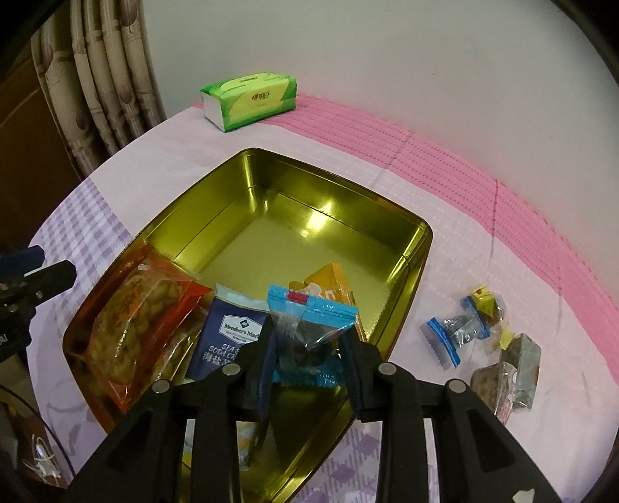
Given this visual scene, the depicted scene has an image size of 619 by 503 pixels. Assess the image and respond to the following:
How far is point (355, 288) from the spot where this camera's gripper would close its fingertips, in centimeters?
6.3

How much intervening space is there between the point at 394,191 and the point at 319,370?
209mm

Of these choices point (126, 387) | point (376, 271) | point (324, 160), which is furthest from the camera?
point (324, 160)

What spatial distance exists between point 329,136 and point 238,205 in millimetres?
175

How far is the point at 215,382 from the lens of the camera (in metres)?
0.07

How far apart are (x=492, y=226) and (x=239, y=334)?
0.30 meters

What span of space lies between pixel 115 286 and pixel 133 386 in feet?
0.24

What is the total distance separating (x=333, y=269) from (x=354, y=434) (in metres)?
0.12

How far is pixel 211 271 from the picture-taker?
18.1 cm

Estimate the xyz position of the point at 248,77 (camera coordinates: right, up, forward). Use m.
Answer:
(-0.099, 0.307, 0.297)

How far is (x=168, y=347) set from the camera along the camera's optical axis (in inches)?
5.15

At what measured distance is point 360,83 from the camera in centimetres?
31.4

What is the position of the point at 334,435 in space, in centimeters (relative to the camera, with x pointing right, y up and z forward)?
(1.3, -8.2, 9.2)

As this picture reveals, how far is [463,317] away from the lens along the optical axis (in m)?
0.15

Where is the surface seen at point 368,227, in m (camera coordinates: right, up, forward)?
(0.051, 0.030, 0.195)

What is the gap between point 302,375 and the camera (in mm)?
103

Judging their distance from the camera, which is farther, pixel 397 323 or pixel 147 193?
pixel 147 193

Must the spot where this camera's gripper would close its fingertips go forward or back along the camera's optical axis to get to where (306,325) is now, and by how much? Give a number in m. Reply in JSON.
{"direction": "back", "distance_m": 0.026}

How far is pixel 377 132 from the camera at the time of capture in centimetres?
31.5

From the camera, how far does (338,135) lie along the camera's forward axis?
0.30 meters

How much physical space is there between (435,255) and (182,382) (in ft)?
0.76

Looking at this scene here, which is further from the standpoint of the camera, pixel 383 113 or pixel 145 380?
pixel 383 113

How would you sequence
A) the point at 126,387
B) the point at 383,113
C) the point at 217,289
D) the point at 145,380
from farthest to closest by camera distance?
the point at 383,113 → the point at 217,289 → the point at 145,380 → the point at 126,387

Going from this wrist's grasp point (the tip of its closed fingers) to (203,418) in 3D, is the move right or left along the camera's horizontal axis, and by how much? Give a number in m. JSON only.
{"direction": "left", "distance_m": 0.031}

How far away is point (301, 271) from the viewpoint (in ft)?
0.61

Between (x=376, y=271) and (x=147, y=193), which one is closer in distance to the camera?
(x=376, y=271)

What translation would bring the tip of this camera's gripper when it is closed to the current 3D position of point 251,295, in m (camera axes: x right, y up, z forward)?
(-0.043, 0.013, 0.044)
